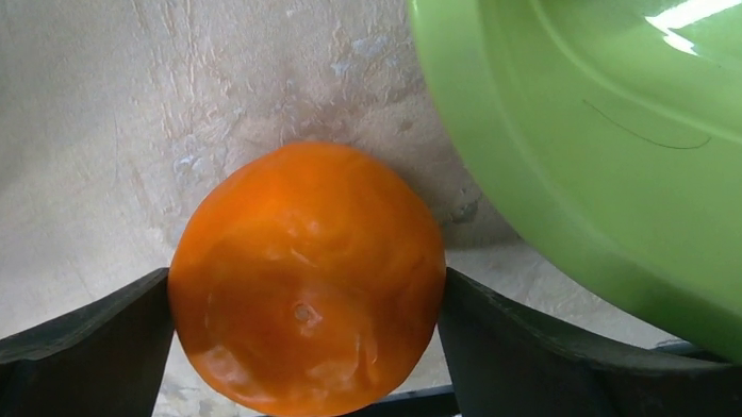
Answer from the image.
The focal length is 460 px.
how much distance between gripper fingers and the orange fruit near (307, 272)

It's 3.8cm.

